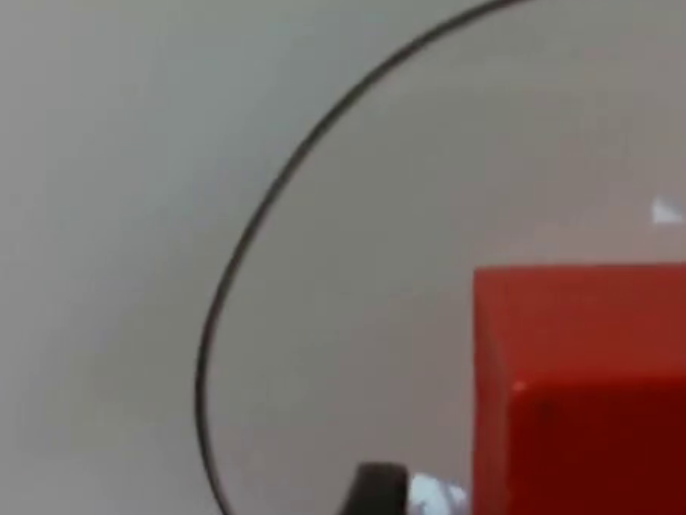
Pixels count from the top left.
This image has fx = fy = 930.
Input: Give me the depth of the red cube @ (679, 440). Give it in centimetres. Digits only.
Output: 7.1
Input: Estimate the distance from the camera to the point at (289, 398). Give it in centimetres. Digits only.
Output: 12.6
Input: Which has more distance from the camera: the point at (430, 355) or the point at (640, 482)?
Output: point at (430, 355)
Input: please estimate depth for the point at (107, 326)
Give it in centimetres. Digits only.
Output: 12.7
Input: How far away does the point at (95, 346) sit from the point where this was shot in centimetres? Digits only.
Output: 12.8
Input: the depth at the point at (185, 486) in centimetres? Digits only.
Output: 12.9
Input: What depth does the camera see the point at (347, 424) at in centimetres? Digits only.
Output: 12.6
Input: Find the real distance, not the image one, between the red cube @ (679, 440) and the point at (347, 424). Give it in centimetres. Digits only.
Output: 6.1
